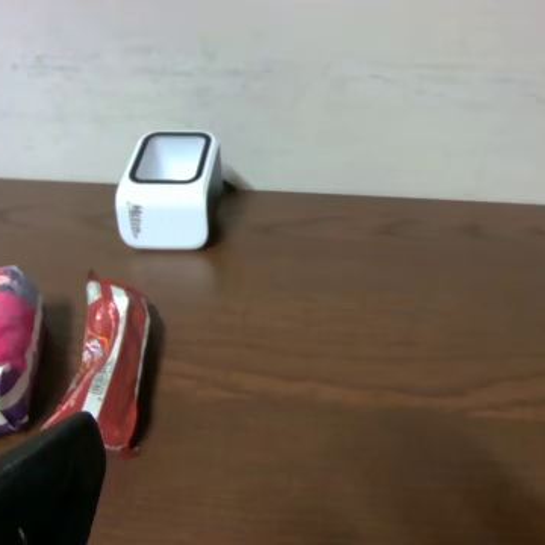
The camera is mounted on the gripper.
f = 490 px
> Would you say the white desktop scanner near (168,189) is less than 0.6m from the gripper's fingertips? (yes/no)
Yes
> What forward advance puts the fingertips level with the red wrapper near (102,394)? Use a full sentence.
The forward offset of the red wrapper near (102,394) from the gripper's fingertips along the tool axis is 0.154m.
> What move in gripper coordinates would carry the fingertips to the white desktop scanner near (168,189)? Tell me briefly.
Go 0.162m left, 0.052m down and 0.380m forward.
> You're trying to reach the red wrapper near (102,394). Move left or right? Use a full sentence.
Relative to my fingers, the red wrapper near (102,394) is on my left.
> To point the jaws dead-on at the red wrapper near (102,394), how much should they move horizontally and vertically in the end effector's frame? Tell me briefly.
It's 0.137m left and 0.111m down in the gripper's frame.
